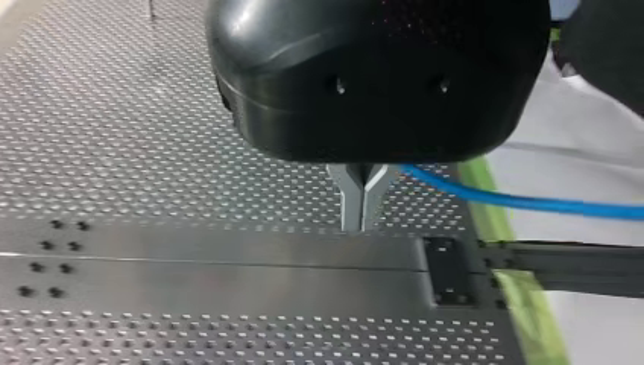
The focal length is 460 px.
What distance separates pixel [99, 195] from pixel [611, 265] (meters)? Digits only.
0.676
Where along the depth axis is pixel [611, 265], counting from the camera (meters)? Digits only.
0.620
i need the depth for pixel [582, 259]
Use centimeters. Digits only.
62.0
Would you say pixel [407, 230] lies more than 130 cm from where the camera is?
no
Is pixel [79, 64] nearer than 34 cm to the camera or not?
no
